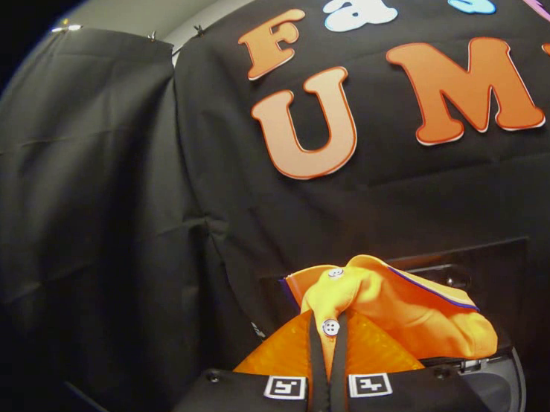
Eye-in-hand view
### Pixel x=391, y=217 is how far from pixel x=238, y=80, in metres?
I get 0.686 m.

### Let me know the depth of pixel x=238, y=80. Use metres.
0.700 m from the camera.

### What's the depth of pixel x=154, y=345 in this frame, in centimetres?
Approximately 56.4 cm.

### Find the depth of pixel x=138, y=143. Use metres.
Looks like 0.740 m.

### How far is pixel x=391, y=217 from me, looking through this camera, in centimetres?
It's roughly 52.2 cm from the lens.

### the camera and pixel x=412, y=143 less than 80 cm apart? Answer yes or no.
Yes.

